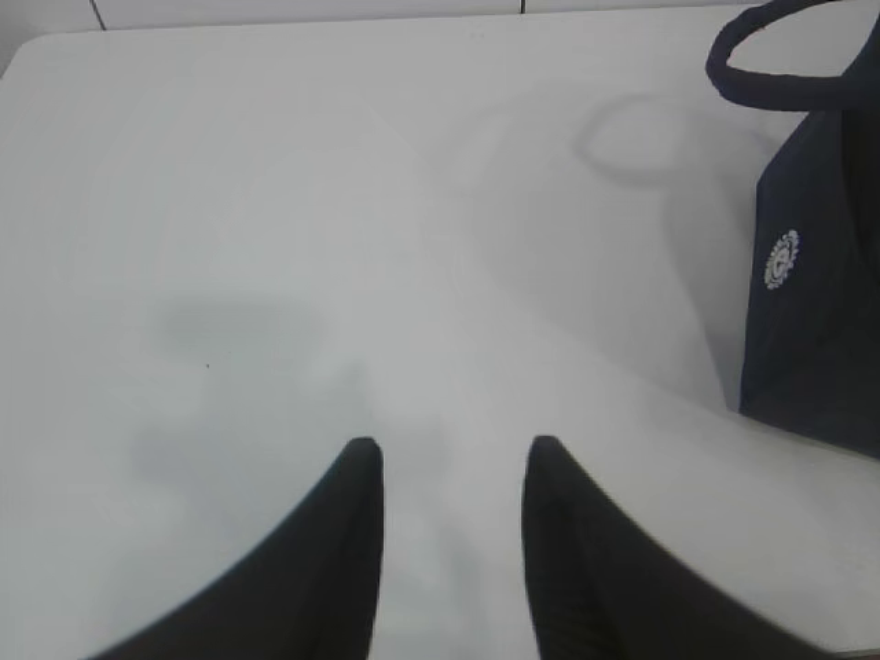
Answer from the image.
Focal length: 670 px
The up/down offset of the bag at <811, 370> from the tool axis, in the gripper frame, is 6 cm down.
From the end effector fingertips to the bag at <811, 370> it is 23 cm.
